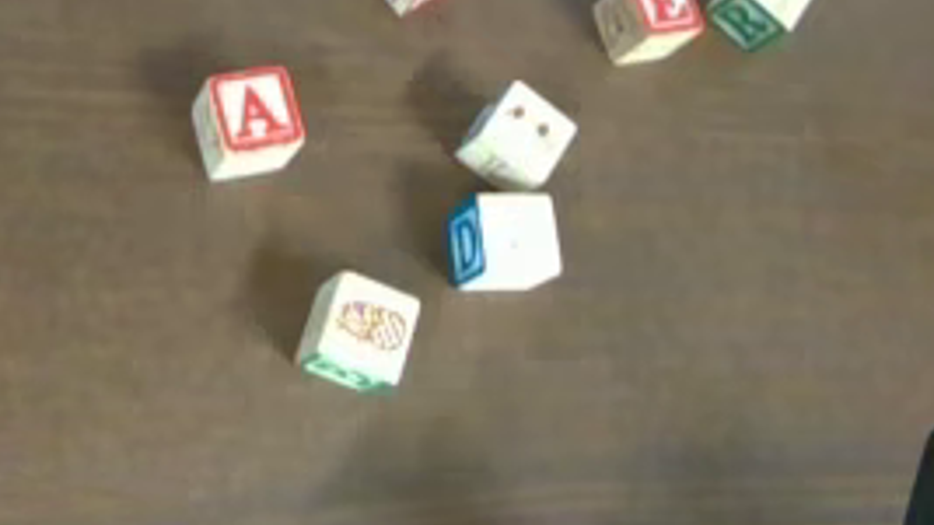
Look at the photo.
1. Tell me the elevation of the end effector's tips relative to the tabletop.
11.9in.
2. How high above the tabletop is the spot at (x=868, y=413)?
0.0in.
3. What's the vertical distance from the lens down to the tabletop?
15.7in.
